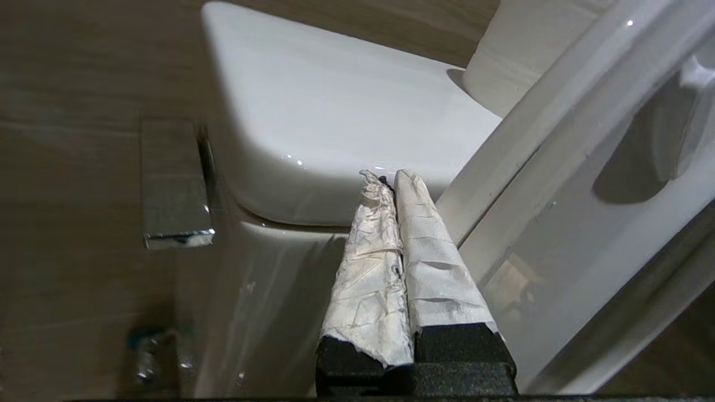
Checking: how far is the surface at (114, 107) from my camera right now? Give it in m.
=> Approx. 0.336 m.
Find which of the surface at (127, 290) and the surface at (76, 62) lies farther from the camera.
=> The surface at (127, 290).
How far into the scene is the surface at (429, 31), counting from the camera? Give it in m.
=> Approx. 0.438 m.
